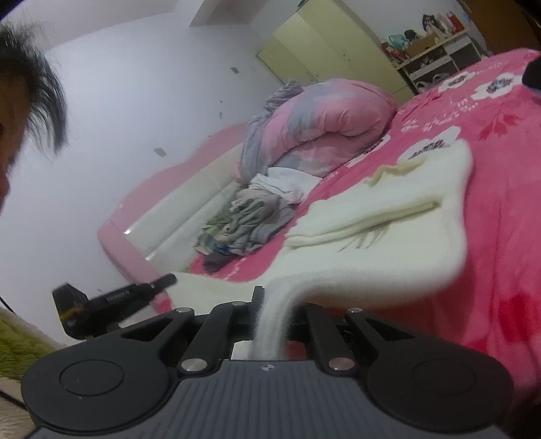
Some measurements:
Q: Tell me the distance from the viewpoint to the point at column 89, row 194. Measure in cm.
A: 117.7
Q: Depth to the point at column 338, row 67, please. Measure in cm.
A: 187.2
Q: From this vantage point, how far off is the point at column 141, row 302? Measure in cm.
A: 32.2
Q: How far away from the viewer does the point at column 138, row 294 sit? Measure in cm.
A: 32.0
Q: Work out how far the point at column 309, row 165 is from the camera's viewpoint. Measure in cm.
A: 101.5
